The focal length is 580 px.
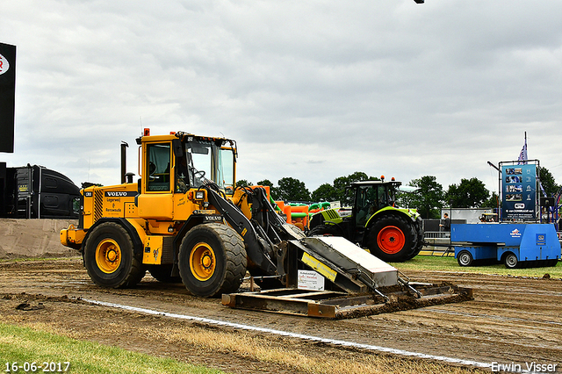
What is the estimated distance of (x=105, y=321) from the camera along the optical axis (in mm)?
7352

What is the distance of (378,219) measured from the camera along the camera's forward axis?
18.9 metres

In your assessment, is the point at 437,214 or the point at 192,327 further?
the point at 437,214

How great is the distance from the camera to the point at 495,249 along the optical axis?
17.9 metres

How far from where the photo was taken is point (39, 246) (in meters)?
20.9

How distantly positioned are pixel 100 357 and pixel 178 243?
5.08 meters

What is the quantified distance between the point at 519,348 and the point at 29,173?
20747 mm

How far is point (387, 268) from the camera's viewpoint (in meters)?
8.72

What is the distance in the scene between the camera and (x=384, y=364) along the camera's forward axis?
5176 millimetres

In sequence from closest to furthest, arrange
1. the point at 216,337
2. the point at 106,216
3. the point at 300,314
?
the point at 216,337
the point at 300,314
the point at 106,216

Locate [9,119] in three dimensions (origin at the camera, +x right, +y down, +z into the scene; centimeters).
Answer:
(-759, -188, 1611)

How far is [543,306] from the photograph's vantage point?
8.75 metres

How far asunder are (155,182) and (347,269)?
14.1 ft

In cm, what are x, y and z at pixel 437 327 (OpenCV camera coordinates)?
(189, 169, 695)

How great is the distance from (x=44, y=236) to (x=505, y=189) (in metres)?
18.1

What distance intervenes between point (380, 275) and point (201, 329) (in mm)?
2895

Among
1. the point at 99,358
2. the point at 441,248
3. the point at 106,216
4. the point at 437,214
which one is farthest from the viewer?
the point at 437,214

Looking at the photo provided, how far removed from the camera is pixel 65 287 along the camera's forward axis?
1131 cm

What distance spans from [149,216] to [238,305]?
3208 mm

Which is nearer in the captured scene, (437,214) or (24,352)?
(24,352)

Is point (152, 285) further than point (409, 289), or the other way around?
point (152, 285)

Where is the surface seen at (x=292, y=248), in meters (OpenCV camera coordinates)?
(0.19, 1.00, 9.29)

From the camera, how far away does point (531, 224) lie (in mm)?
16438
